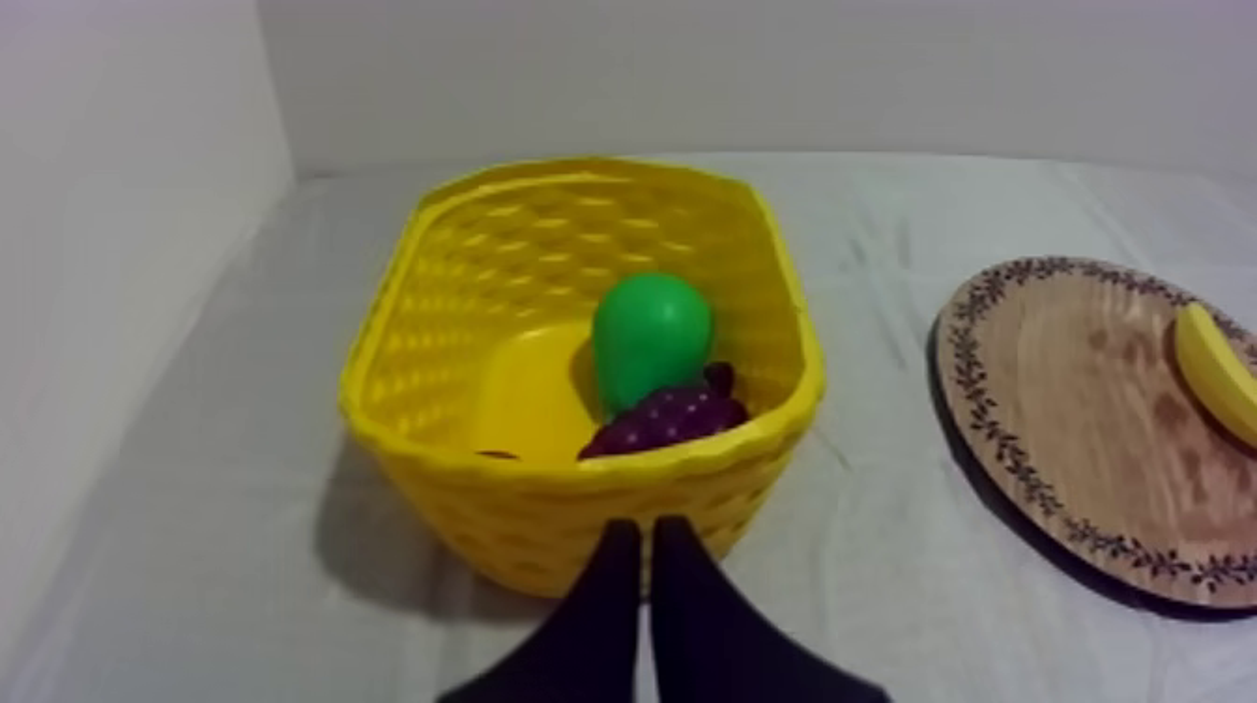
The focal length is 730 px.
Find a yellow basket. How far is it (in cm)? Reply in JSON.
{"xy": [560, 488], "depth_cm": 22.9}
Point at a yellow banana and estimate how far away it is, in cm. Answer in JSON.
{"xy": [1218, 371], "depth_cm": 33.6}
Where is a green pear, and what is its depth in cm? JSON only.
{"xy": [648, 333], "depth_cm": 36.1}
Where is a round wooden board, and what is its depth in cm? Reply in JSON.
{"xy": [1085, 412], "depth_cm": 36.1}
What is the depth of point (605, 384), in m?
0.373
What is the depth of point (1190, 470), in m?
0.317
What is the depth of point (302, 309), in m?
0.496
